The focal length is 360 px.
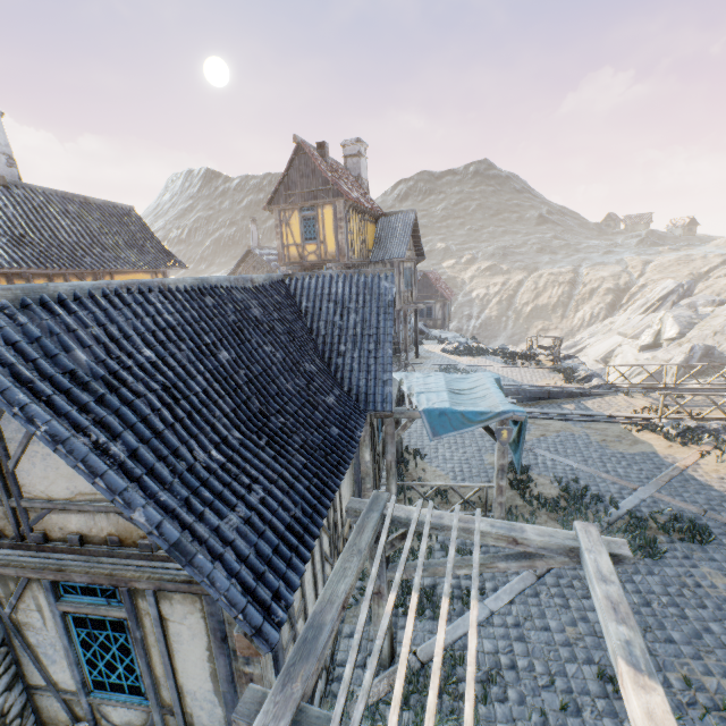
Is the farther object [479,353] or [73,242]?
[479,353]

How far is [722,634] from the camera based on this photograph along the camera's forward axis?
6.30m

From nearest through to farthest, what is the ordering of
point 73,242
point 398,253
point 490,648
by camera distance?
point 490,648, point 73,242, point 398,253

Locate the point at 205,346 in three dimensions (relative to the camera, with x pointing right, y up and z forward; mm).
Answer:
(-2298, 241, 5309)

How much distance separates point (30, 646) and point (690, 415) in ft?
62.7

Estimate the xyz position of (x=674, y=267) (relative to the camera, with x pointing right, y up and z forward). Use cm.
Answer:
(5249, 1616, 6119)

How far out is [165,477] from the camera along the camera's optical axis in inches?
132

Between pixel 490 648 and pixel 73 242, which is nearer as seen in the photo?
pixel 490 648

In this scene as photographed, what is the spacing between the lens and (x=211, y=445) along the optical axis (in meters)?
4.13

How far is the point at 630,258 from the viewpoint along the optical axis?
70812mm

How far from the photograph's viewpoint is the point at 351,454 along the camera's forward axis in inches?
242

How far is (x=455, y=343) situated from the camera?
28.3 metres

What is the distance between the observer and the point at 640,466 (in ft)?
37.7

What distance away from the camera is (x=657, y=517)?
9203 millimetres

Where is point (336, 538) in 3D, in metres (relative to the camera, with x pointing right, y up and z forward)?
(-0.52, -3.45, 7.15)

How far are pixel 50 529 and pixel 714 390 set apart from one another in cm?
2389

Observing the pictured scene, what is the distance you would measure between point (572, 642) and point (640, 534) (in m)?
3.56

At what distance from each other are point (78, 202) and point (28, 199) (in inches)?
89.4

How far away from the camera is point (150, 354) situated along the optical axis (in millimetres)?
4238

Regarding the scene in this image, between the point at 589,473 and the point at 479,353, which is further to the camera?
the point at 479,353

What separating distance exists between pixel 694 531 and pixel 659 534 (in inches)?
27.2

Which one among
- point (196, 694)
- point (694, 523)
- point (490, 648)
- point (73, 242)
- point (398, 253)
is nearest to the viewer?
point (196, 694)

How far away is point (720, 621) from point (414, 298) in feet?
71.8
